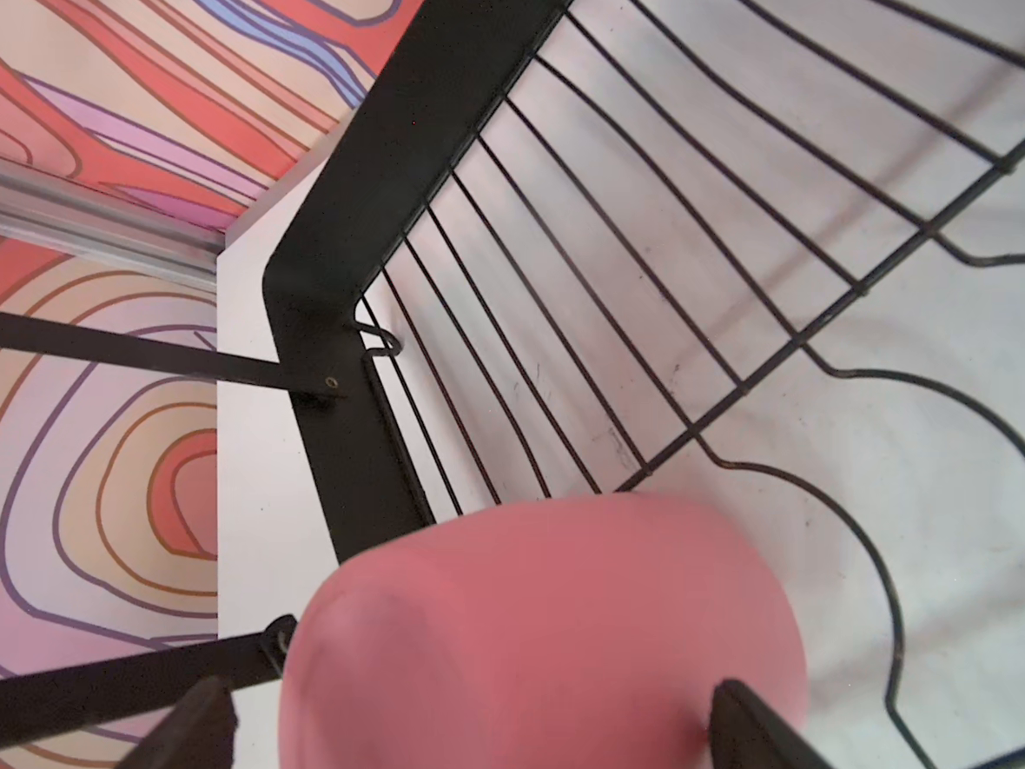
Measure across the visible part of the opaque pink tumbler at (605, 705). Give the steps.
Physical size ≈ 11.0 cm
Opposite edges: (280, 705), (805, 705)
Apparent size = 805 - 280 = 525 px
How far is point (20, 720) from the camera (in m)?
0.112
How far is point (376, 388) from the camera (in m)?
0.259
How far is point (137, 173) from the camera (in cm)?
42.2
